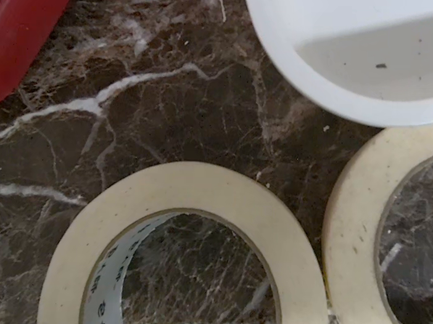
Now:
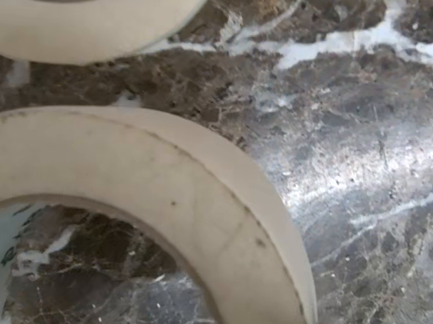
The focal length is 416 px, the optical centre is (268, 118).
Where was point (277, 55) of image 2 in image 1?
out of view
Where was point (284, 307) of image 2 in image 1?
out of view
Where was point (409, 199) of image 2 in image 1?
out of view
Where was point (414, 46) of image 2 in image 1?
out of view
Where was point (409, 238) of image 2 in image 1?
out of view
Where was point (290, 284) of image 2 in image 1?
out of view
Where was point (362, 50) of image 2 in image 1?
out of view
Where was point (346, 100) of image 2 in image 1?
out of view
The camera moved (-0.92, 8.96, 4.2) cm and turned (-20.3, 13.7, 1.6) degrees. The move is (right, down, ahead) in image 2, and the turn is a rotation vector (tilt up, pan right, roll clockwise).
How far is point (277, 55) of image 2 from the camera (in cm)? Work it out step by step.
In image 1: out of view, so can't triangulate
Depth by eye ~ 18.1 cm
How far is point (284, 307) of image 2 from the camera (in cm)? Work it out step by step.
In image 1: out of view, so can't triangulate
Depth by eye ~ 8.4 cm
